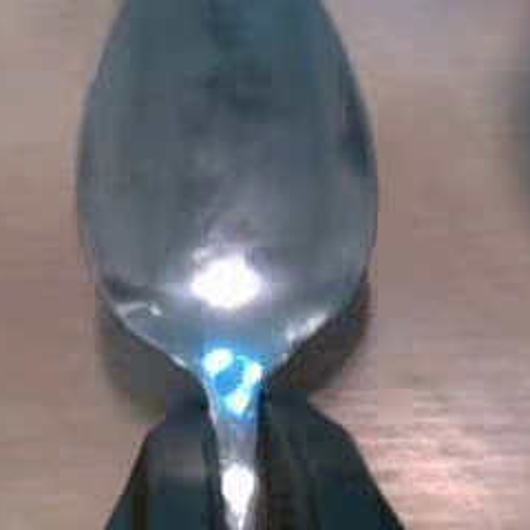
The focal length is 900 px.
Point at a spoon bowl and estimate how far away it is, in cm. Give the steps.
Position in the image: (232, 144)
Endpoints: (78, 147), (372, 147)
Size in the image = 372 - 78 = 294 px
True size ≈ 3.8 cm
Depth = focal length · true size / size in the image = 900 · 3.8 / 294 = 11.6 cm
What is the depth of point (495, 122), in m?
0.127
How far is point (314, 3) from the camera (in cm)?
12.3
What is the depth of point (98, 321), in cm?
12.3
